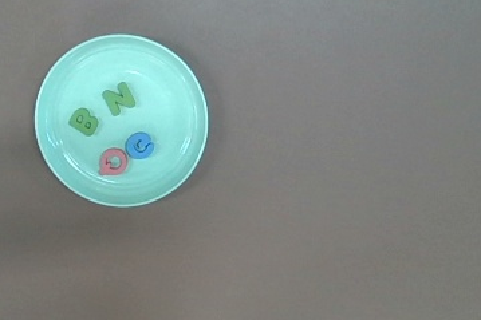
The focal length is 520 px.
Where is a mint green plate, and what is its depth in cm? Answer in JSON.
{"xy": [62, 161], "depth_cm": 61.3}
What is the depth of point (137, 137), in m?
0.611
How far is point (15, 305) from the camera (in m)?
0.678
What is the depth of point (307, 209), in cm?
63.6
